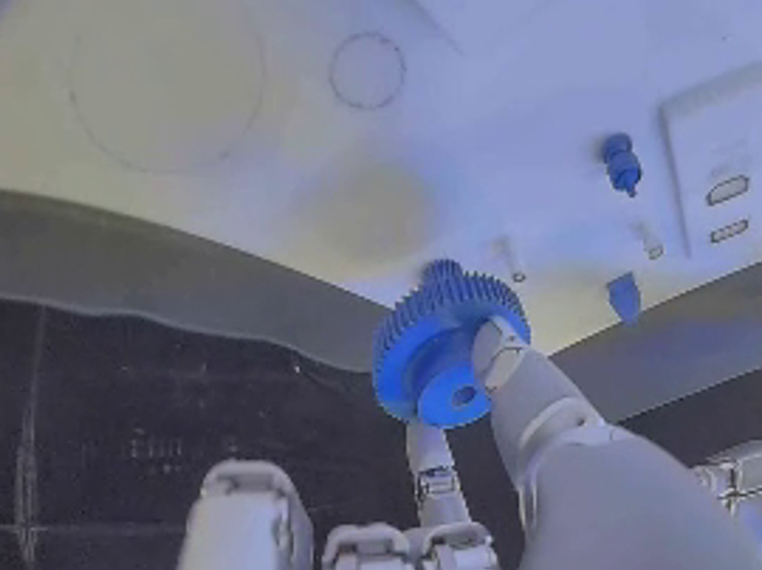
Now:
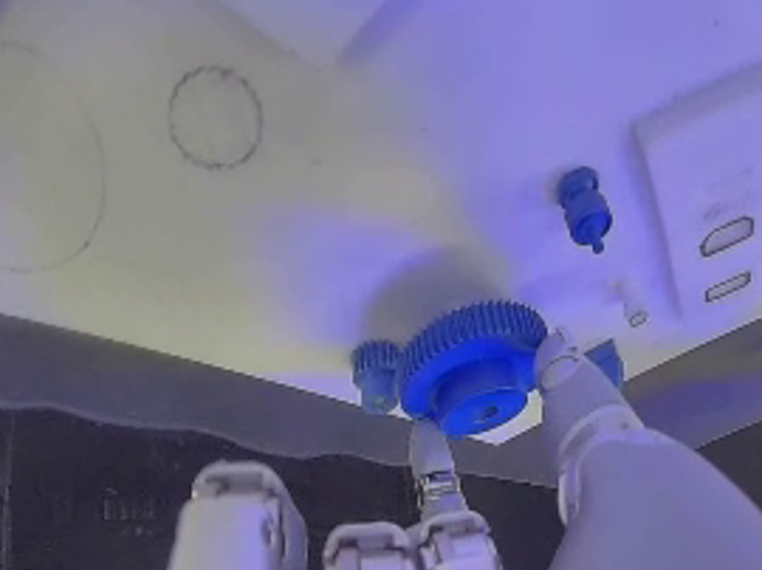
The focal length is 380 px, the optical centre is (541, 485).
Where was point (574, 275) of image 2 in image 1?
[605, 215]
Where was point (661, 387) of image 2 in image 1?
[673, 320]
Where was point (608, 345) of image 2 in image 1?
[627, 277]
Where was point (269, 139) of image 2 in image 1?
[402, 92]
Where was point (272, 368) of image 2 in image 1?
[353, 279]
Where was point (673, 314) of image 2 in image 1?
[683, 252]
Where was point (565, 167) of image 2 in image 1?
[608, 133]
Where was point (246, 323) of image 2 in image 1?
[344, 236]
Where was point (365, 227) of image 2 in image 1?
[458, 165]
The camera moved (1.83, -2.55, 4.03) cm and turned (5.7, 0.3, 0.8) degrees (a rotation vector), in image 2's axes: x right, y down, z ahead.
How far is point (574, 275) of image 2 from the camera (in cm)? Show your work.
In image 1: (605, 215)
Lens distortion: too large to triangulate
Depth by eye ≈ 14.9 cm
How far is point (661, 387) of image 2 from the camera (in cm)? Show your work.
In image 1: (673, 320)
Lens distortion: too large to triangulate
Depth by eye ≈ 29.8 cm
